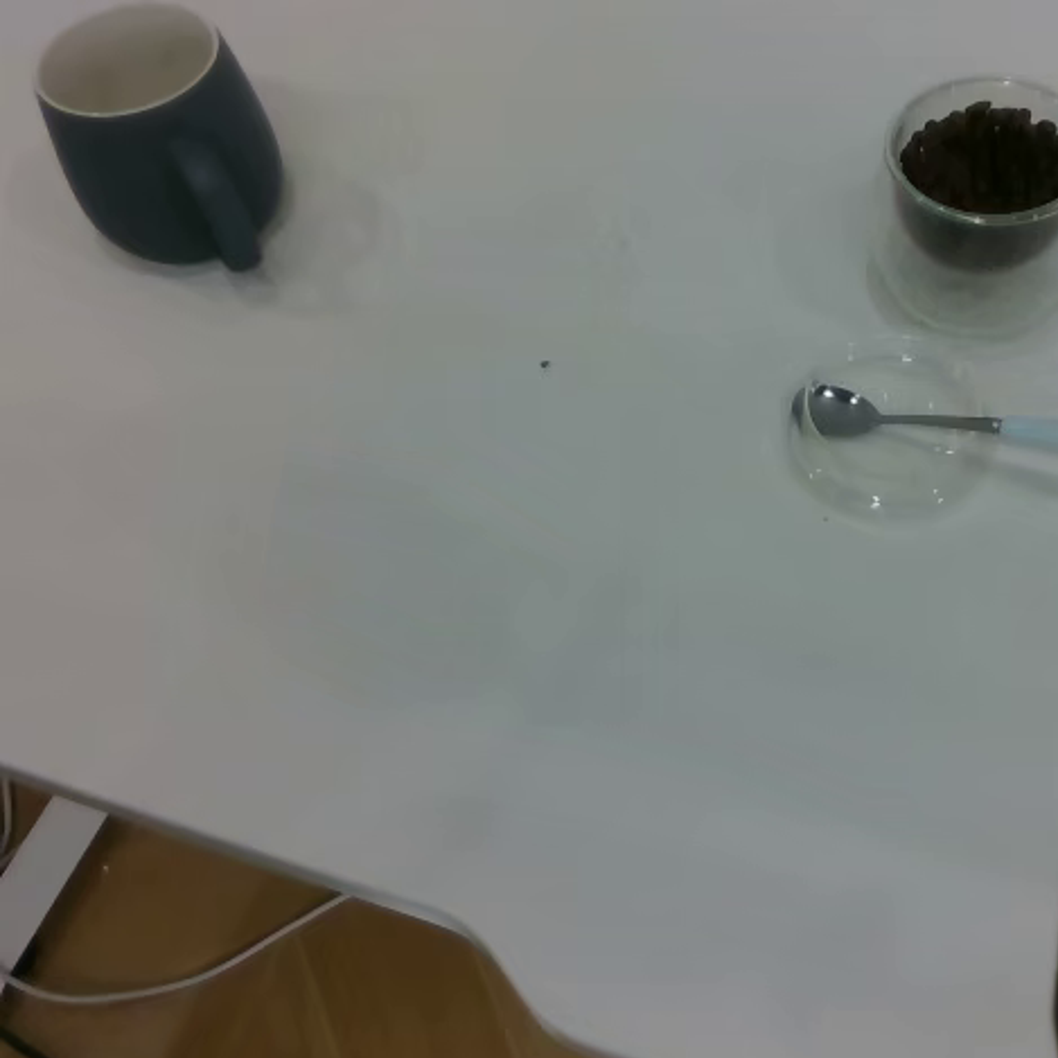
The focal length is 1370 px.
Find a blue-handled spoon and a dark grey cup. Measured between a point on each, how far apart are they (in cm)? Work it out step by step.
Blue-handled spoon: pixel (971, 420), depth ≈ 57.5 cm
Dark grey cup: pixel (152, 134), depth ≈ 57.2 cm
Gap in the image plane ≈ 35.9 cm
Depth gap = 57.5 − 57.2 = 0.3 cm
Straight-line distance = √(gap in the image plane² + depth gap²) = √(35.9² + 0.3²) = 35.9 cm
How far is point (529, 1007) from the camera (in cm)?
46.1
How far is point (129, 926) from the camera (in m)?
1.354
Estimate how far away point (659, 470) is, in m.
0.568
